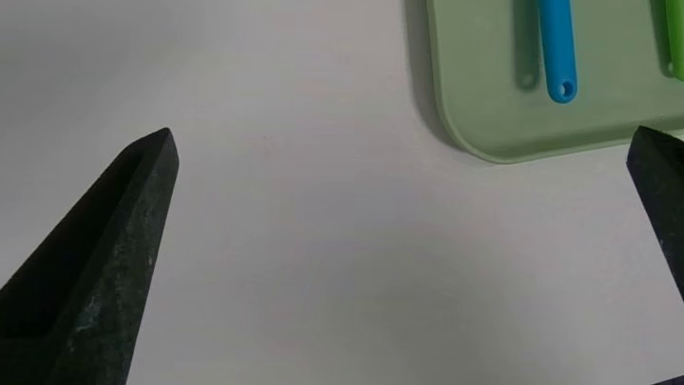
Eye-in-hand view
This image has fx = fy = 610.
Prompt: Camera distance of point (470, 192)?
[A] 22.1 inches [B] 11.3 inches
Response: [B] 11.3 inches

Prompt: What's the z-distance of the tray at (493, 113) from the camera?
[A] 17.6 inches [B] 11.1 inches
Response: [B] 11.1 inches

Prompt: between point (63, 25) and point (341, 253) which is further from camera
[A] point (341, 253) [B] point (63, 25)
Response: [A] point (341, 253)

